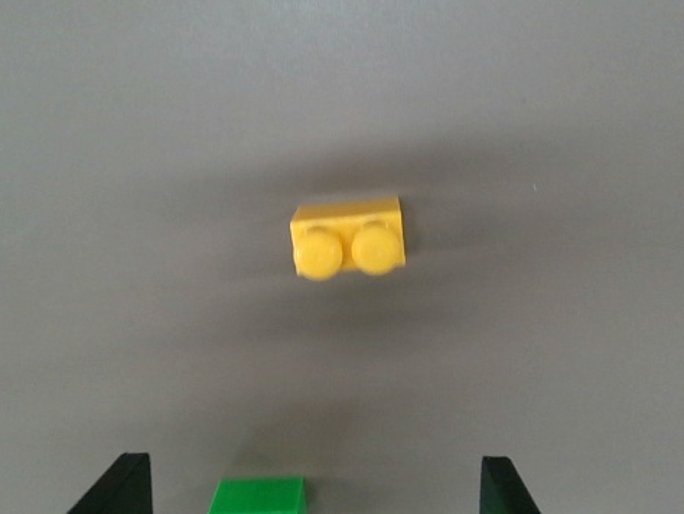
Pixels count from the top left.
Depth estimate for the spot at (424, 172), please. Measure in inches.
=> The camera is 13.2 in from the spot at (424, 172).
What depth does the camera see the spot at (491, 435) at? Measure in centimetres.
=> Approximately 39.4 cm.
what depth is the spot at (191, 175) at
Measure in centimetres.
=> That's 34.0 cm.
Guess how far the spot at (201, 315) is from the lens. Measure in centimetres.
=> The depth is 37.0 cm.
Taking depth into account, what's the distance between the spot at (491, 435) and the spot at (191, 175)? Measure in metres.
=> About 0.270 m, straight-line.
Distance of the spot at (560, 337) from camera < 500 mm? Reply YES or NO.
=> YES
